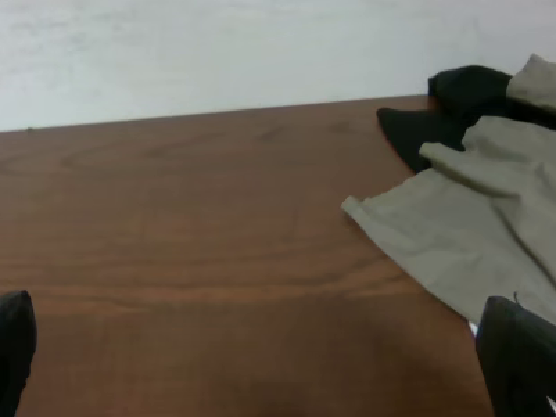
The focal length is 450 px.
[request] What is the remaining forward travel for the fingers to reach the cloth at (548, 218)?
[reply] Something like 188 mm.
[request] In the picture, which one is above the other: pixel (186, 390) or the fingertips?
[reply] In the picture, the fingertips are above pixel (186, 390).
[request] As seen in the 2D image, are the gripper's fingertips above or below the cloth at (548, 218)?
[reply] In the 2D image, the gripper's fingertips are below the cloth at (548, 218).
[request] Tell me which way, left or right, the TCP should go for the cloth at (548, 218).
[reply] Easy: right.
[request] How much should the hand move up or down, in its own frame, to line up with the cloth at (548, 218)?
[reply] It's 85 mm down.
